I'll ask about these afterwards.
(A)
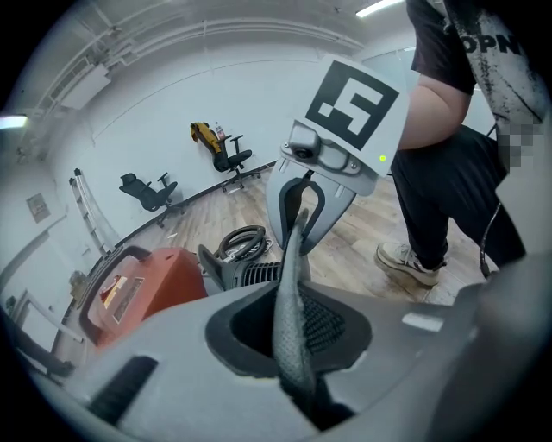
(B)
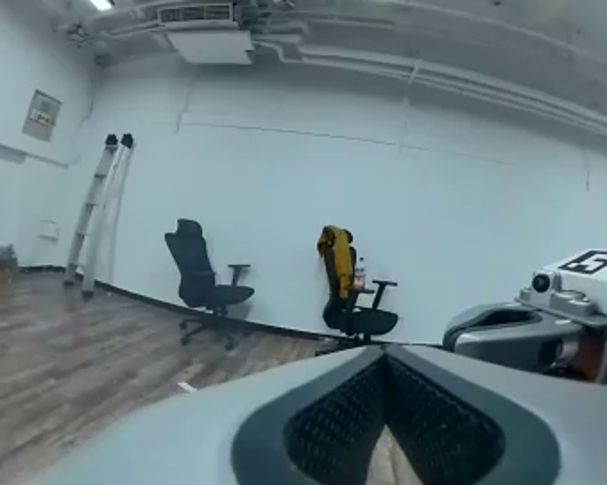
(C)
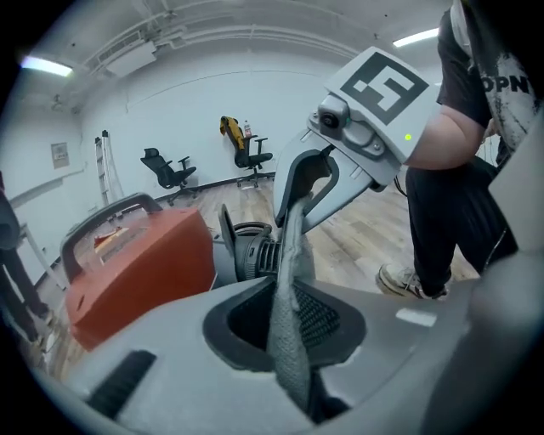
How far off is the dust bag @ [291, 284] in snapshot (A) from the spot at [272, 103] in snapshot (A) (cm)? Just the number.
300.9
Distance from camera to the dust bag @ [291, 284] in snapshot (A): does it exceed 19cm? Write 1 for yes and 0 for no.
0
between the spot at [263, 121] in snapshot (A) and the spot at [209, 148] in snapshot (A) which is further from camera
spot at [263, 121] in snapshot (A)
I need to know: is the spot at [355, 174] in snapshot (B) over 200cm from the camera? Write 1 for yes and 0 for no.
1
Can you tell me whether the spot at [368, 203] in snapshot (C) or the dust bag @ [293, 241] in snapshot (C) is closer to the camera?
dust bag @ [293, 241] in snapshot (C)
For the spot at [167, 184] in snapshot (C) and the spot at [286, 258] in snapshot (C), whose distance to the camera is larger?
spot at [167, 184] in snapshot (C)
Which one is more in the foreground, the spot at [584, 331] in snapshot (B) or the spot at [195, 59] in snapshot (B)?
spot at [584, 331] in snapshot (B)
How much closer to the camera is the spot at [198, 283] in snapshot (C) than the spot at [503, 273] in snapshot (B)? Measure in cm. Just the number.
225.8
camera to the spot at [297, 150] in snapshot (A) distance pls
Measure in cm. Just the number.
10.6
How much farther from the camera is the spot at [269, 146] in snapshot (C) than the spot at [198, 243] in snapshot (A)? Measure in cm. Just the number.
137.1
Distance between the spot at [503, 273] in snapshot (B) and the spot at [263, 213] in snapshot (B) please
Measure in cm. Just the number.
267.8
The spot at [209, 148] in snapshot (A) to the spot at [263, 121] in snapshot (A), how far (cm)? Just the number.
120.0
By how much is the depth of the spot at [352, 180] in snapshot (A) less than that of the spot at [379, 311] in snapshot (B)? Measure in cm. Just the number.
223.7
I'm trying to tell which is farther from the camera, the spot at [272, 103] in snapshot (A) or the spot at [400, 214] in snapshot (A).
spot at [272, 103] in snapshot (A)
